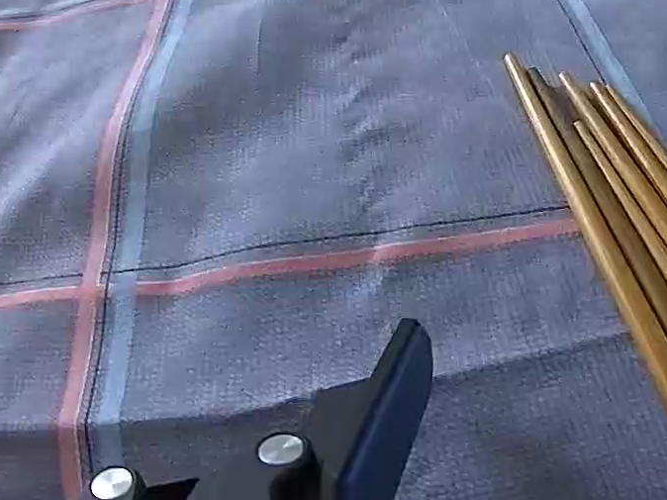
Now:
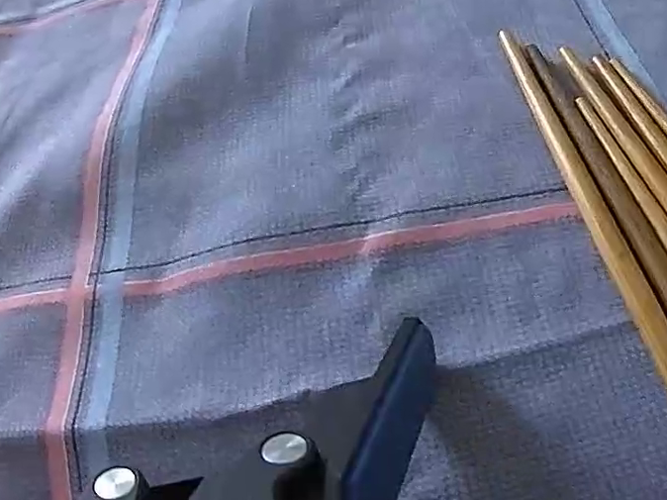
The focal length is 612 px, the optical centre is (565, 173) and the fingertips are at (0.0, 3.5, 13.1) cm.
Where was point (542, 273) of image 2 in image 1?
[543, 286]
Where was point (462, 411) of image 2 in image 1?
[466, 413]
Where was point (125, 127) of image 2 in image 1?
[136, 130]
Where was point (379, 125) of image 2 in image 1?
[386, 140]
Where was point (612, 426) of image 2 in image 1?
[606, 429]
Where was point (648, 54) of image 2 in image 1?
[642, 82]
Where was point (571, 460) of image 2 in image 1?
[568, 460]
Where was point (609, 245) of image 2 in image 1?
[607, 259]
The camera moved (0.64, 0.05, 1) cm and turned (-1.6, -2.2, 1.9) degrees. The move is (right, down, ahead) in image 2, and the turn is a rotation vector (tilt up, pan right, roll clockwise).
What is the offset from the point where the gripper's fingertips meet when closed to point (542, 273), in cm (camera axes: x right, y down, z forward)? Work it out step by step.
Match in image 1: (543, 286)
Lens distortion: small
Without the rotation = (543, 286) rotated by (1.6, 2.2, -1.9) degrees = (570, 269)
Disparity in x = 570 - 542 = 28 px
Pixels from centre = 570 - 565 = 5 px
Depth = (focal length × move right - pixels from centre × move ahead) / disparity = (612 × 0.64 - 5 × 1) / 28 = (391.68 - 5) / 28 = 386.68 / 28 = 13.8 cm
Right of the camera = (x - centre x) × depth / focal length = (542 - 565) × 13.8 / 612 = -0.5 cm
Down from the camera = (y - centre y) × depth / focal length = (273 - 173) × 13.8 / 612 = 2.3 cm
From the fingertips = (right, down, depth) - fingertips = (-0.5, 2.3, 13.8) - (0.0, 3.5, 13.1) = (-0.5, -1.2, 0.7) cm
Would the fingertips close on that exact spot? maybe
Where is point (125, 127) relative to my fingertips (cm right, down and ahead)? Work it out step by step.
Match in image 1: (136, 130)
Lens distortion: too large to triangulate
Estimated depth ≈ 15.3 cm
Right of the camera ≈ -13.7 cm
Down from the camera ≈ -1.4 cm
From the fingertips = (right, down, depth) - fingertips = (-13.7, -1.4, 15.3) - (0.0, 3.5, 13.1) = (-13.7, -4.9, 2.2) cm
Would the fingertips close on that exact spot? no
